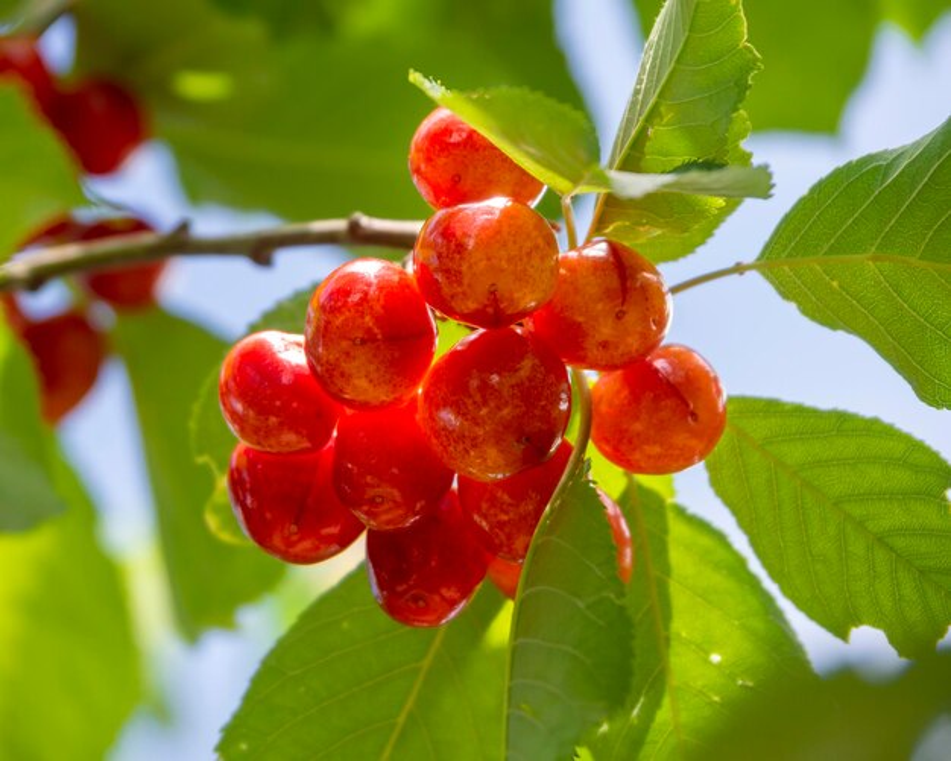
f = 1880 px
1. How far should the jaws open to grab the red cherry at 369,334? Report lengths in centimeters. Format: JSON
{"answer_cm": 1.9}
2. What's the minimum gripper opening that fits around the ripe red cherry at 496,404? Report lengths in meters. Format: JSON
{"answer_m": 0.020}
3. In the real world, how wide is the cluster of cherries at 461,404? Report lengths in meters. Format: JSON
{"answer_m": 0.065}
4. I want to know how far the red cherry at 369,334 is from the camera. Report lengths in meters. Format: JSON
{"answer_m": 0.243}
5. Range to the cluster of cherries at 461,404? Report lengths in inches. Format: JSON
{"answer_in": 9.5}
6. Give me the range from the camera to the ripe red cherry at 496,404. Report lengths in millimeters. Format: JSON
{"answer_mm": 240}
